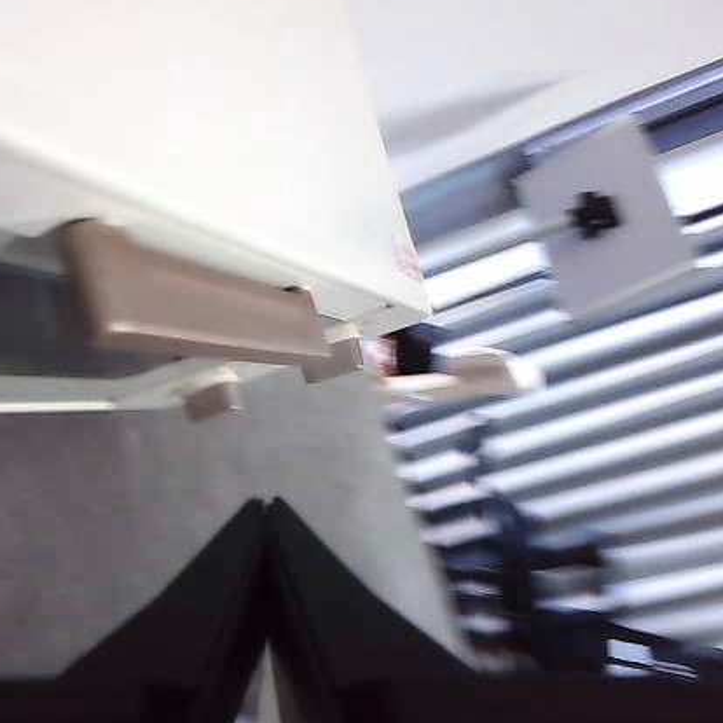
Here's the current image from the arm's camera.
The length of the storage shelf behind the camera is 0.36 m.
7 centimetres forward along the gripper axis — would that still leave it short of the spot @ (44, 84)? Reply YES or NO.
NO.
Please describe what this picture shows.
A blurred, tilted view shows dark gripper fingers below a large white object with beige pieces along its underside, beside a grey surface, with striped horizontal slats and a pale panel bearing a black fitting to the right.
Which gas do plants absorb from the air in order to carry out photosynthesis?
Plants absorb carbon dioxide for photosynthesis.
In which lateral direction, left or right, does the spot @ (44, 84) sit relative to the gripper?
Left.
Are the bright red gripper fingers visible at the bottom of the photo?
The gripper fingers at the bottom of the photo are black, not bright red.
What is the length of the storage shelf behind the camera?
The length of the storage shelf is 0.36 m.
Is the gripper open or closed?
It appears closed.
